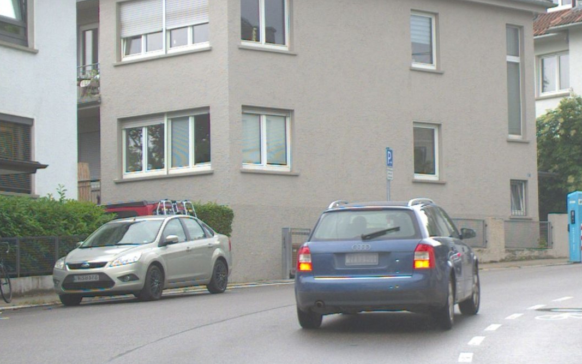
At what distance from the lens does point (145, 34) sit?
48.5 m

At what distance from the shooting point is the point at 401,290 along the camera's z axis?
64.2ft

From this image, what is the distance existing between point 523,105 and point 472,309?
30661 millimetres

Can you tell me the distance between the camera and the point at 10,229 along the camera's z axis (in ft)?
117

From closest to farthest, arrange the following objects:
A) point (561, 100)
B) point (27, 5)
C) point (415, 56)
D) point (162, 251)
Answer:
point (162, 251) → point (27, 5) → point (415, 56) → point (561, 100)

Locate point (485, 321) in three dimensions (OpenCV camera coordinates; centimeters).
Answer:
(227, 161, 2177)

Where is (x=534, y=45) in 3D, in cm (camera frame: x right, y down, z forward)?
(698, -389, 5363)

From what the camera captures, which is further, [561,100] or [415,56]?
[561,100]

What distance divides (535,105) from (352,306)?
114ft

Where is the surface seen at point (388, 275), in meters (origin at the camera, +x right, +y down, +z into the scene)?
(1.02, 0.98, 19.66)

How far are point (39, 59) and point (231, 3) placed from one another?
27.9 feet

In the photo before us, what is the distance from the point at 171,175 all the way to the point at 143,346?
28839mm

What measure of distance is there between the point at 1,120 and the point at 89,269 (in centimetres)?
675

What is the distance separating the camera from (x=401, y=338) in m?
19.6

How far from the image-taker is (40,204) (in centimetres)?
3646

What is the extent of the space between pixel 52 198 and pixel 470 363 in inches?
862

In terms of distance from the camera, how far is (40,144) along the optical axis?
3874 cm

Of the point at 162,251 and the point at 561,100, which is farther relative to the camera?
the point at 561,100

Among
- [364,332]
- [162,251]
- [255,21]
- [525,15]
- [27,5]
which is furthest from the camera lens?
[525,15]

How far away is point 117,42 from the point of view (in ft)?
160

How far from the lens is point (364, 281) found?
64.7ft

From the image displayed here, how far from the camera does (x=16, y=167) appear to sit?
34.3 m

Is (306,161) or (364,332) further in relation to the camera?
(306,161)
